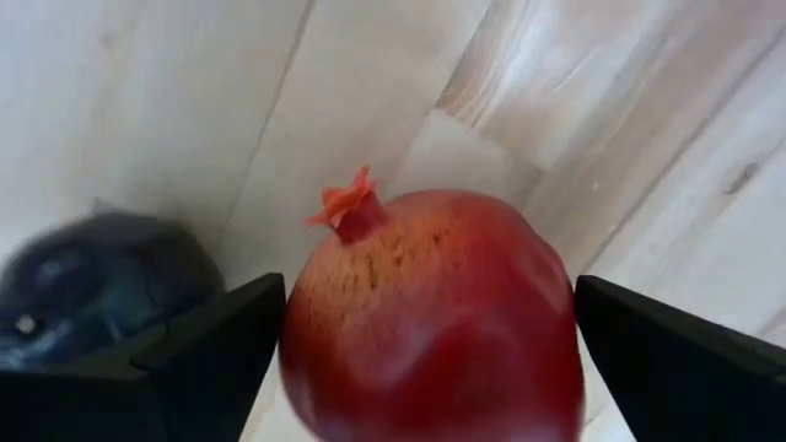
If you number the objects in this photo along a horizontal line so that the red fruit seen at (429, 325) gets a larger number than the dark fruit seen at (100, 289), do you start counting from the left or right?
Left

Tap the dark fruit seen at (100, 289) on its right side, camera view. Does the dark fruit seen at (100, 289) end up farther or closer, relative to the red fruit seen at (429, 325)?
Farther

